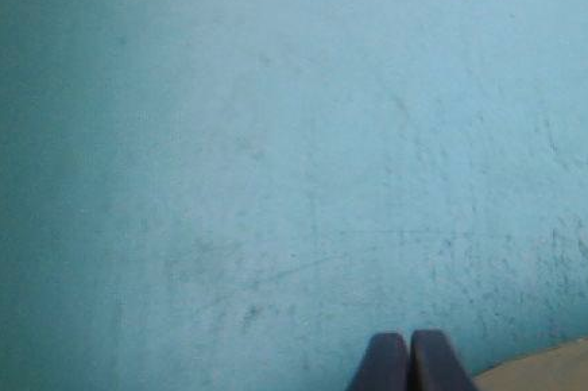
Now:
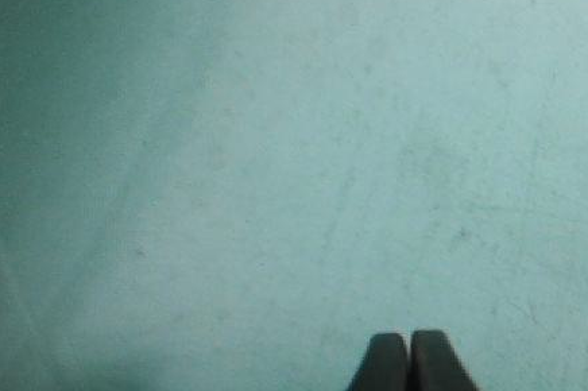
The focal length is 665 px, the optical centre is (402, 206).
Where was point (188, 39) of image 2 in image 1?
out of view
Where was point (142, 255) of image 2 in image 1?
out of view
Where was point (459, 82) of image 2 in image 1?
[211, 174]
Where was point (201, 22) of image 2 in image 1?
out of view
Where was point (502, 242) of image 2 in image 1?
[297, 301]
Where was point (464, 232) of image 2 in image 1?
[254, 310]
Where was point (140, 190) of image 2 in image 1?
out of view
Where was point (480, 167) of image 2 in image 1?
[256, 243]
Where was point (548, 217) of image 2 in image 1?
[342, 258]
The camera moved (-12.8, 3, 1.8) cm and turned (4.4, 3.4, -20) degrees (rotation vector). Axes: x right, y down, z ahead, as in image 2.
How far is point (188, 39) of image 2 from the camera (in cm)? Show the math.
Match in image 1: out of view, so can't triangulate
Depth ≈ 23.1 cm
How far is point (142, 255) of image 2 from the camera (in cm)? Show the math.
Match in image 1: out of view, so can't triangulate
Depth ≈ 20.8 cm
